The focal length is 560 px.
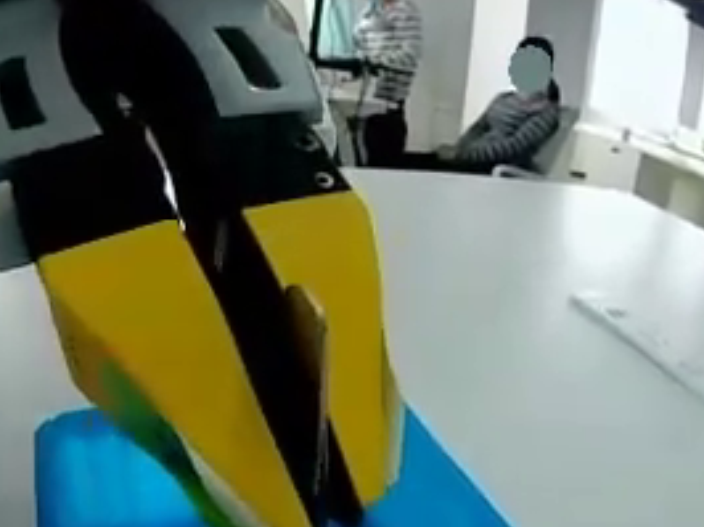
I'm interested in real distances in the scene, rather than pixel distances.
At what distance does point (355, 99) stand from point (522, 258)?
6.002ft

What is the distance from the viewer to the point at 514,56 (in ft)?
7.78

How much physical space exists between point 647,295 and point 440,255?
208mm

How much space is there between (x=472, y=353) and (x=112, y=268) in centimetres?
29.0

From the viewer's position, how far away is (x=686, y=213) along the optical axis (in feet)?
9.71

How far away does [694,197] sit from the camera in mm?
2909

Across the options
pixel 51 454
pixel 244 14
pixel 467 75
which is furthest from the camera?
pixel 467 75

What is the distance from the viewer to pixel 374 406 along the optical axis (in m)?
0.07

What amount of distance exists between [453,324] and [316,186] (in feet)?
0.96

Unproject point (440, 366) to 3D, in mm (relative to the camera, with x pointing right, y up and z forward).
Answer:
(51, -58, 315)

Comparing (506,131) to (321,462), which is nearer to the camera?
(321,462)

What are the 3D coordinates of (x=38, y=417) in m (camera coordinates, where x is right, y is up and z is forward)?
(-0.150, -0.068, 0.229)

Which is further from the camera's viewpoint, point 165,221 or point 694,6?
point 694,6

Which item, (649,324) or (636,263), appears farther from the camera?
(636,263)

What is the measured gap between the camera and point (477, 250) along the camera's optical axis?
53.0cm

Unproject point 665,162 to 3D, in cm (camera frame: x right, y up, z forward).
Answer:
(180.2, 66.3, 286.1)

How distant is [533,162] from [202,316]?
2415mm

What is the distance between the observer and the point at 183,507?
0.18m

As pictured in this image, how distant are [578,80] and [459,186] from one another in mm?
4024

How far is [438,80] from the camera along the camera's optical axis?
4.39 m

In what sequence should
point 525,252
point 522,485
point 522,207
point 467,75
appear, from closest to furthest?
1. point 522,485
2. point 525,252
3. point 522,207
4. point 467,75

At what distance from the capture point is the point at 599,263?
55.9 cm

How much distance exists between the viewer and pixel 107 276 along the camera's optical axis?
69 mm
